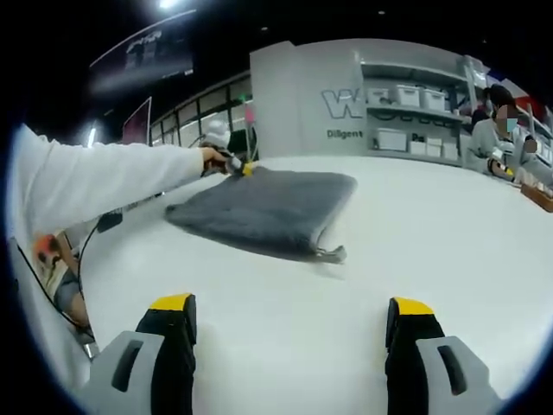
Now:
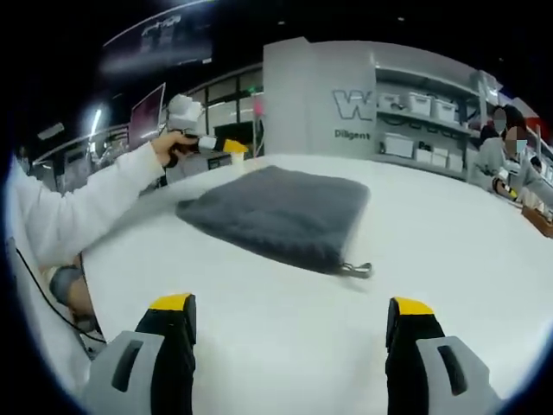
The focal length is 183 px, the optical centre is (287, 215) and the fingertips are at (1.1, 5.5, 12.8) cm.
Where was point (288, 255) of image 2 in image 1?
[262, 245]
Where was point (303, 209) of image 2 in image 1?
[282, 202]
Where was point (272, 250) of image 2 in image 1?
[248, 242]
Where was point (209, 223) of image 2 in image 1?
[191, 223]
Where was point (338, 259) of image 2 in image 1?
[309, 244]
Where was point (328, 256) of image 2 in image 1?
[299, 242]
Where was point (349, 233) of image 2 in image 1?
[324, 220]
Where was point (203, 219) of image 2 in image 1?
[186, 220]
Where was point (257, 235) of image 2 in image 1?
[232, 229]
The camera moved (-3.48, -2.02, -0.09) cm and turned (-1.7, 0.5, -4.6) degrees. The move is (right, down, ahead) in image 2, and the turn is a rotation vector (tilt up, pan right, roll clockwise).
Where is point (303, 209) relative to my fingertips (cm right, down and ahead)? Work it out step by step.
Same point in image 1: (282, 202)
Lens distortion: small
Corrected for the turn = (282, 202) rotated by (1.7, -0.5, 4.6) degrees = (282, 196)
Disparity in x = 282 − 303 = -21 px
Pixels from centre = 282 − 287 = -5 px
Depth = (focal length × move right − pixels from centre × move ahead) / disparity = (183 × (-3.48) − (-5) × (-0.09)) / (-21) = (-636.84 − 0.45) / (-21) = -637.29 / (-21) = 30.3 cm
Right of the camera ≈ 2.8 cm
Down from the camera ≈ -1.0 cm
From the fingertips = (right, down, depth) − fingertips = (2.8, -1.0, 30.3) − (1.1, 5.5, 12.8) = (1.7, -6.5, 17.5) cm
Would closing now pinch that exact spot? no
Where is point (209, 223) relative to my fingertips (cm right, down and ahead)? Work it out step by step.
Same point in image 1: (191, 223)
Lens distortion: too large to triangulate
Estimated depth ≈ 26.6 cm
Right of the camera ≈ -12.0 cm
Down from the camera ≈ 1.3 cm
From the fingertips = (right, down, depth) − fingertips = (-12.0, 1.3, 26.6) − (1.1, 5.5, 12.8) = (-13.1, -4.2, 13.8) cm
Would closing now pinch that exact spot? no
